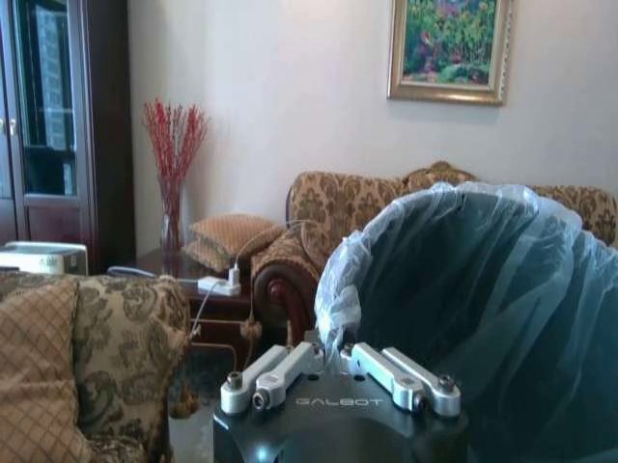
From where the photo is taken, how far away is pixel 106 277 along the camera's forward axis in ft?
3.223

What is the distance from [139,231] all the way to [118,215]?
0.726 feet

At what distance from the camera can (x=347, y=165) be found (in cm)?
225.4

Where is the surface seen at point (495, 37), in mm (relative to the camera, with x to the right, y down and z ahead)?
(1269, -1022, 2168)

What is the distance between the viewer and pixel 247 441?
0.111 metres

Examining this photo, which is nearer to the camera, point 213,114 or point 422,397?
point 422,397

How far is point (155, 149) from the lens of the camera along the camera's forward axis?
203.6 cm

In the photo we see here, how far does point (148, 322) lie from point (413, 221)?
2.835ft

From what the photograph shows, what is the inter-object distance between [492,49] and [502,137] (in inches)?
18.24

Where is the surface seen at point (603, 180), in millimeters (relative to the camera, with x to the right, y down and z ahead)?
(2093, -279, 2244)

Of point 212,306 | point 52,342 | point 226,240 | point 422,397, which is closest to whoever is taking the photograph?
point 422,397

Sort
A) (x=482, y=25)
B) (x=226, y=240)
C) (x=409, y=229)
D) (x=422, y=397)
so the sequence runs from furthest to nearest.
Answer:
(x=482, y=25), (x=226, y=240), (x=409, y=229), (x=422, y=397)

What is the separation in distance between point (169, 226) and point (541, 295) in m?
2.155

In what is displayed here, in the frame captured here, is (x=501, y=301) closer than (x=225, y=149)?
Yes

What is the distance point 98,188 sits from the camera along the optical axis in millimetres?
1895

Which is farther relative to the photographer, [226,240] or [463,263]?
[226,240]

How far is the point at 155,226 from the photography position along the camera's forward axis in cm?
229.7

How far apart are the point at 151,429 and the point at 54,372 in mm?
249

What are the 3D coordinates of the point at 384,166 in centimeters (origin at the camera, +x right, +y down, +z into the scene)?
(51.4, -36.1, 226.1)

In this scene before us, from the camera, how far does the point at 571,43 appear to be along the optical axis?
218.5cm

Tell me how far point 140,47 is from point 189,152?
0.675 m

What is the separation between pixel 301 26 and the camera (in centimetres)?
217.9

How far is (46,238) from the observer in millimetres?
1893
